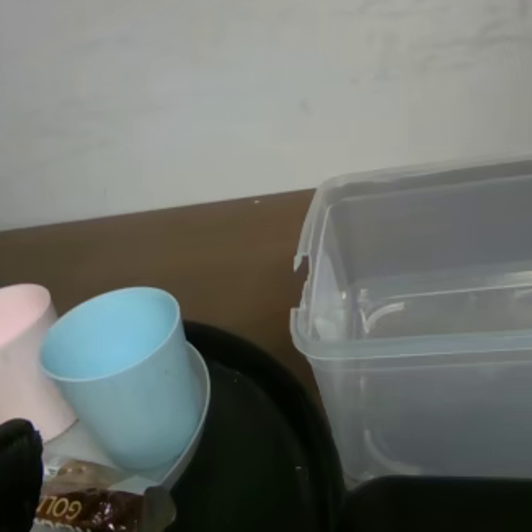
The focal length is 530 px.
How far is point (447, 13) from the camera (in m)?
0.52
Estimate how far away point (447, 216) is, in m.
0.37
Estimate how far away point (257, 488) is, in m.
0.28
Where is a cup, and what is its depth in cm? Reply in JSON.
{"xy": [134, 369], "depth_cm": 25.3}
